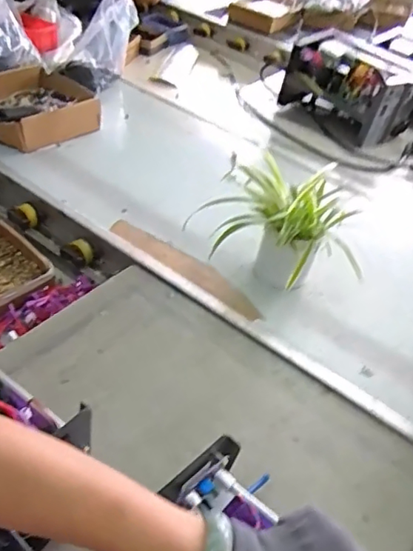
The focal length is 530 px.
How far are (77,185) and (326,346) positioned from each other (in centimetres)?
60.3

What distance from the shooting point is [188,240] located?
0.944 metres

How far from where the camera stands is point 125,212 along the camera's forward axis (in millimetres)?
1016

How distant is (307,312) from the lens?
872 millimetres

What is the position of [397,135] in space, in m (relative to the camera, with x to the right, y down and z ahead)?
(0.482, -0.350, 1.464)

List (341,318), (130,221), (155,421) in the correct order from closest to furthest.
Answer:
(155,421), (341,318), (130,221)

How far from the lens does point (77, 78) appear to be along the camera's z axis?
4.618 ft

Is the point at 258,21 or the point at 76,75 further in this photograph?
the point at 258,21

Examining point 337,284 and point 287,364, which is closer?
point 287,364

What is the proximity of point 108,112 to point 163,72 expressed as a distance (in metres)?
0.548

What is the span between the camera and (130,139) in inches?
53.32

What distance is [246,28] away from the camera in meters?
1.959

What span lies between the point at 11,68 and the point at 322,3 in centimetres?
124.4

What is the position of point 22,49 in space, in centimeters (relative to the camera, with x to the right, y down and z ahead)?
(-43.9, -53.0, 130.0)

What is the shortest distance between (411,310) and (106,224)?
54.7 centimetres

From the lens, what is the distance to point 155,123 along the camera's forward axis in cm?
136.5

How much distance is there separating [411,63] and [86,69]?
0.804 metres

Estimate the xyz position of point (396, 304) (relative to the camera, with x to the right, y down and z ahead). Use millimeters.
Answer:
(310, 51, 912)

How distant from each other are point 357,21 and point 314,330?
1652mm

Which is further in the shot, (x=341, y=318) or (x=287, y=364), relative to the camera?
(x=341, y=318)

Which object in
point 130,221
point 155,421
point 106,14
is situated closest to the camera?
point 155,421

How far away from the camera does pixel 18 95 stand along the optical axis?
130.1 centimetres

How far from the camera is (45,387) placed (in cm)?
68.7
